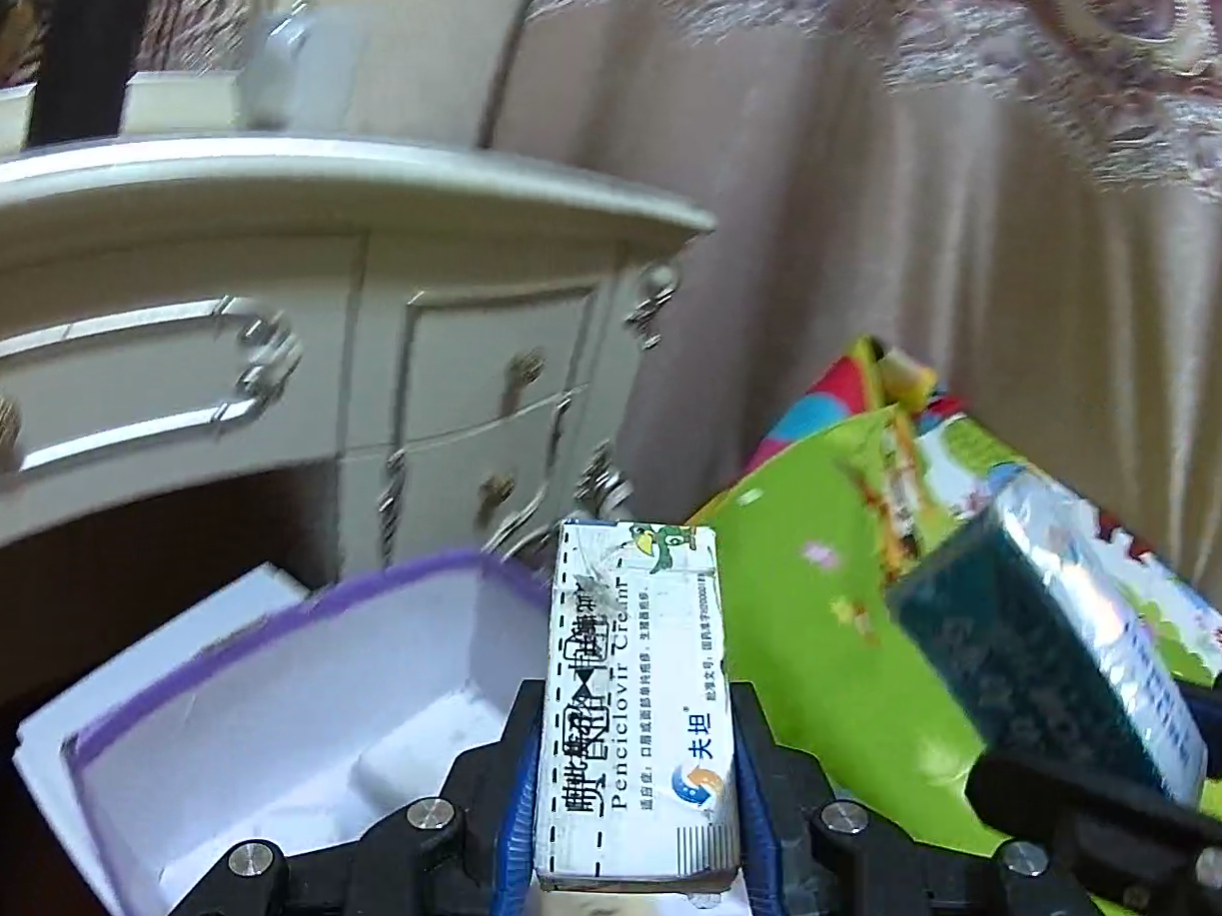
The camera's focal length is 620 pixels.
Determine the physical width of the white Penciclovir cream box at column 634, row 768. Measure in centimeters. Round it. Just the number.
3
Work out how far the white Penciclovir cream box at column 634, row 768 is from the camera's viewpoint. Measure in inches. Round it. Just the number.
4
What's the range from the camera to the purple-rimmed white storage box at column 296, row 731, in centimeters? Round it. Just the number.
27
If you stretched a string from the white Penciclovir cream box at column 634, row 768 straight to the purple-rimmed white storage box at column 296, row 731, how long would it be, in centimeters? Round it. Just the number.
25
